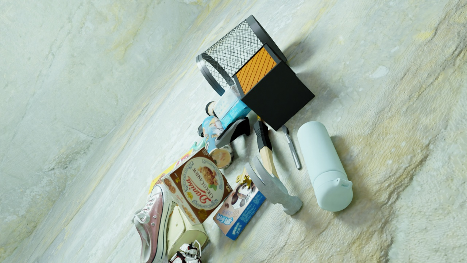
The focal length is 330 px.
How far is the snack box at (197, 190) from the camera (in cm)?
84.6
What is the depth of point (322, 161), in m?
0.628
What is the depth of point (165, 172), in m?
1.092
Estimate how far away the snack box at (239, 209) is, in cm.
80.1
